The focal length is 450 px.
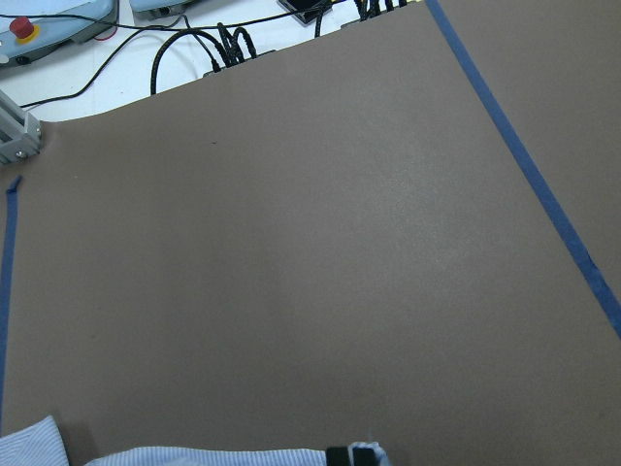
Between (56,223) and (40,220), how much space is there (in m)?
0.018

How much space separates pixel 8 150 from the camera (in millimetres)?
390

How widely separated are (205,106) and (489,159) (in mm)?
241

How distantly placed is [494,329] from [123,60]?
23.00 inches

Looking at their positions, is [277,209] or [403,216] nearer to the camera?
[403,216]

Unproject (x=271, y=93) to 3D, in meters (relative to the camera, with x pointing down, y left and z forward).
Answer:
(-0.119, 0.035, 0.388)

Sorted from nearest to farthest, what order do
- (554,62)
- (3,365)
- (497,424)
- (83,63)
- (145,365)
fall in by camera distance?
(497,424) < (145,365) < (3,365) < (554,62) < (83,63)

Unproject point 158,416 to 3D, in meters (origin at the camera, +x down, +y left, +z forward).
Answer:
(0.117, 0.096, 0.283)

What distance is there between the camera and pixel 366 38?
39.6 cm

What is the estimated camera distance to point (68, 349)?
12.46 inches

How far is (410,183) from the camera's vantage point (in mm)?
322

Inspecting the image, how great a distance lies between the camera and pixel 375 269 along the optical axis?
0.299 meters

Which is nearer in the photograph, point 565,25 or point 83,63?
point 565,25

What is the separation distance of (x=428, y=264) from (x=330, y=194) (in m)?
0.088

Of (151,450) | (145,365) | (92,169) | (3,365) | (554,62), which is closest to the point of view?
(151,450)

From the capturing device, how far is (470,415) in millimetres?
249

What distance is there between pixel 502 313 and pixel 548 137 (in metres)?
0.136

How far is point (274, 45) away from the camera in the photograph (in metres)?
0.568

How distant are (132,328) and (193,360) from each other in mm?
54

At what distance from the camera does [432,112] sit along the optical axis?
1.137ft

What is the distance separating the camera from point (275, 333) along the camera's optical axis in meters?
0.292

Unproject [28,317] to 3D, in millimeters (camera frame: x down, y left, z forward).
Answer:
(65, 211, 334)

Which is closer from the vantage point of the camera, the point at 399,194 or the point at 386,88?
the point at 399,194
